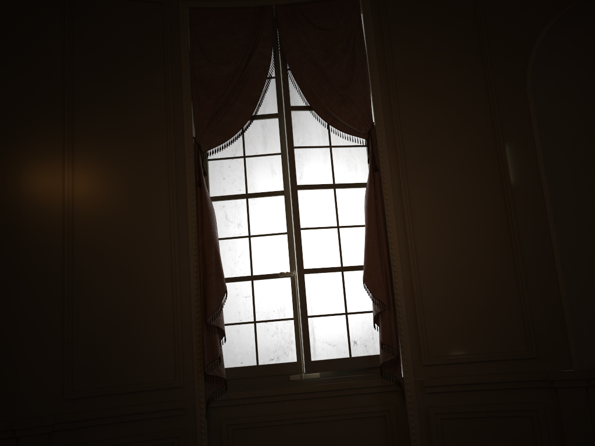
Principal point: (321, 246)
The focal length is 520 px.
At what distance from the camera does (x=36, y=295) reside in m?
3.15

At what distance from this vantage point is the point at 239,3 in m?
3.92

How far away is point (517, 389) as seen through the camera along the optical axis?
10.3 ft

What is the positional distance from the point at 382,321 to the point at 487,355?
27.0 inches

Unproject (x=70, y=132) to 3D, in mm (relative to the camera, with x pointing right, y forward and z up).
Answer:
(-1662, 3417, 761)

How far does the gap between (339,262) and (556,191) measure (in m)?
1.51

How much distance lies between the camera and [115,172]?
3.49 m

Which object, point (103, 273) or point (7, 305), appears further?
point (103, 273)

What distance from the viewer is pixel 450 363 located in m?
3.30

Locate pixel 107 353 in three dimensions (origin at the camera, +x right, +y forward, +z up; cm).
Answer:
(-135, 325, -68)

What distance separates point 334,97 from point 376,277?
1366 mm

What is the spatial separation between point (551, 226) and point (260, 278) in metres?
1.98

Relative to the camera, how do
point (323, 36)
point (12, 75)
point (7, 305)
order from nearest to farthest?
point (7, 305) → point (12, 75) → point (323, 36)

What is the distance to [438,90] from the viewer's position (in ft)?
11.8

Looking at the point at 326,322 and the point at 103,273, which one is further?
the point at 326,322

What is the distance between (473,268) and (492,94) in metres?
1.16

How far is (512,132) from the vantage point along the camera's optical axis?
3.35 meters

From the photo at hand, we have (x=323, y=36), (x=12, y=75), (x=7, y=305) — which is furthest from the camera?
(x=323, y=36)

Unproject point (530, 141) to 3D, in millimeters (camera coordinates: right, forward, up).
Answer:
(1336, 3295, 674)

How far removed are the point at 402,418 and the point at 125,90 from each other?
3.00 m

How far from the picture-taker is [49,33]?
11.5 feet

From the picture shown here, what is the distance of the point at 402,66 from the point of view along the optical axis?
145 inches

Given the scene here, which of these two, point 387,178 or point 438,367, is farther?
point 387,178
